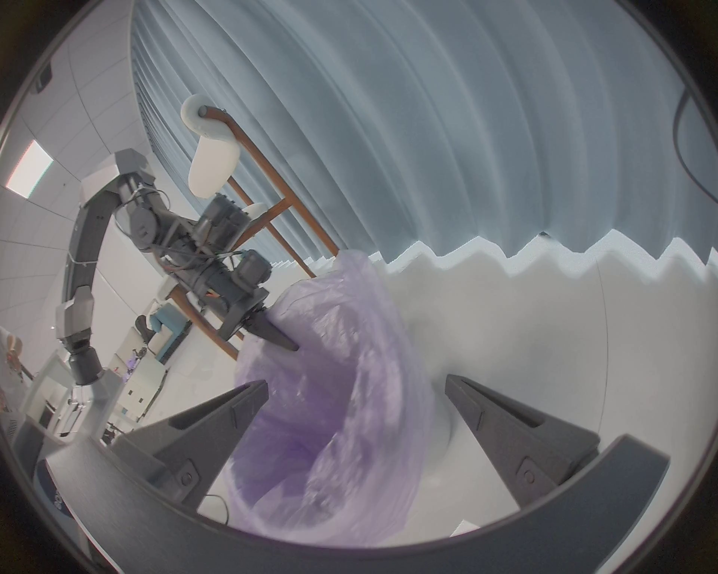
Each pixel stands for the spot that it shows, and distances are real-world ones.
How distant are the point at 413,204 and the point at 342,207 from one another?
29.4 centimetres

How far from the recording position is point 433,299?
0.47 m

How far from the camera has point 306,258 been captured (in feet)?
3.98

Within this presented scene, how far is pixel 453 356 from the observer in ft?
1.11

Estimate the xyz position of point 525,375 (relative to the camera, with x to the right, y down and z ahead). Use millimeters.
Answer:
(274, 144, 235)

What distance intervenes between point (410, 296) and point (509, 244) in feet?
0.94

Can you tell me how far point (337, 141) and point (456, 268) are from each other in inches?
18.98

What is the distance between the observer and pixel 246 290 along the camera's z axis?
21.5 cm

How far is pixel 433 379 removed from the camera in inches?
12.93

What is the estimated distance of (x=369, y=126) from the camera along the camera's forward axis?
43.2cm

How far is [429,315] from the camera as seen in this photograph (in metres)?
0.44

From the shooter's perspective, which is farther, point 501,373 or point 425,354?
point 425,354

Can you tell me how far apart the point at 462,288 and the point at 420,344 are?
0.17 meters

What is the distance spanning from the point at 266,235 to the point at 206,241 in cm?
137.2

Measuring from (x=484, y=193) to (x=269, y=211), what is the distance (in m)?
0.56

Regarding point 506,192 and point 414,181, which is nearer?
point 506,192

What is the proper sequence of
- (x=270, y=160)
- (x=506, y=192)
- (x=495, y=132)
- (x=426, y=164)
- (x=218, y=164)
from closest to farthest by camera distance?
(x=495, y=132) → (x=506, y=192) → (x=426, y=164) → (x=218, y=164) → (x=270, y=160)

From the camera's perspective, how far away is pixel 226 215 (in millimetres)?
189

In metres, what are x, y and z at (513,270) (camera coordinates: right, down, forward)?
(0.361, -0.040, 0.374)

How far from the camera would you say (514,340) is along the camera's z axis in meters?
0.28

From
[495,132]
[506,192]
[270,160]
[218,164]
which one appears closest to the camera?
[495,132]

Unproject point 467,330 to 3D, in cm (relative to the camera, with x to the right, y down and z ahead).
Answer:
(22.4, 8.7, 35.7)

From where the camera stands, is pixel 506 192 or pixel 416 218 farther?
pixel 416 218
